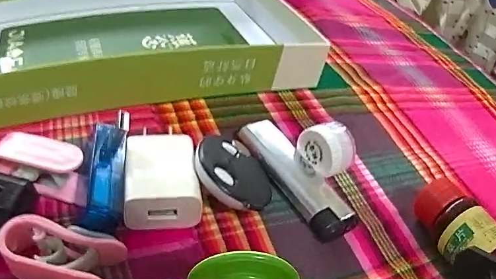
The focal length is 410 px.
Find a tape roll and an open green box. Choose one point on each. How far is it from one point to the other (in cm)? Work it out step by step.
Tape roll: at (325, 148), depth ≈ 19.8 cm
Open green box: at (134, 88), depth ≈ 21.5 cm
Gap across the image ≈ 10.7 cm
Depth gap = 21.5 − 19.8 = 1.7 cm
Total distance = √(gap across the image² + depth gap²) = √(10.7² + 1.7²) = 10.8 cm
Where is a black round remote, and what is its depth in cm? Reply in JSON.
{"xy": [230, 174], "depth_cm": 17.7}
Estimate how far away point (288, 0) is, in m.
0.389
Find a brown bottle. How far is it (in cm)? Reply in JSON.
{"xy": [462, 223], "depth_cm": 17.2}
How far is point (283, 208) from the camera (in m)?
0.194
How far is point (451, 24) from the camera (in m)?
0.694
